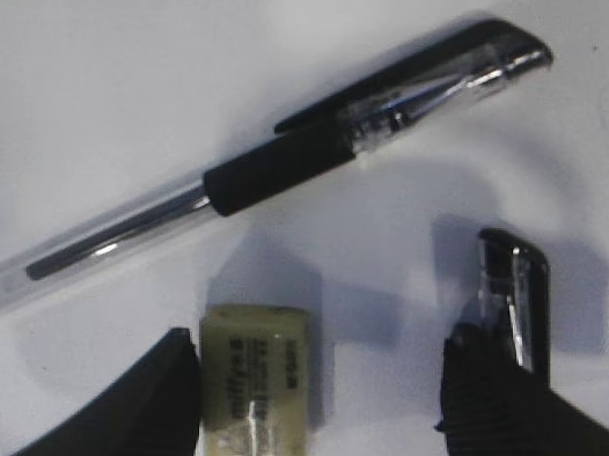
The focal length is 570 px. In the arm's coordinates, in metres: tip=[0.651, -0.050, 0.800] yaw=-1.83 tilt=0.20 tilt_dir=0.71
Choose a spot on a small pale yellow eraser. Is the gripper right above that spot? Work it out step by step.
Small pale yellow eraser: pixel (258, 388)
Going straight down, the gripper lands at: (318, 342)
Gap right in the image ~ -0.012 m
Gap up in the image ~ -0.006 m
Image right, in the arm's axes = (cos(yaw), sin(yaw)) = (cos(-1.83), sin(-1.83)) = (-0.256, -0.967)
Image up, in the arm's axes = (-sin(yaw), cos(yaw)) = (0.967, -0.256)
Move = gap right * image right + gap up * image up = -0.012 * (-0.256, -0.967) + (-0.006) * (0.967, -0.256) = (-0.003, 0.013) m
Target = tip + move = (0.651, -0.050) + (-0.003, 0.013) = (0.648, -0.037) m
Distance to move = sqrt((-0.003)**2 + 0.013**2) = 0.013 m
Lined up (within 0.02 m)? 0.013 < 0.02, so yes
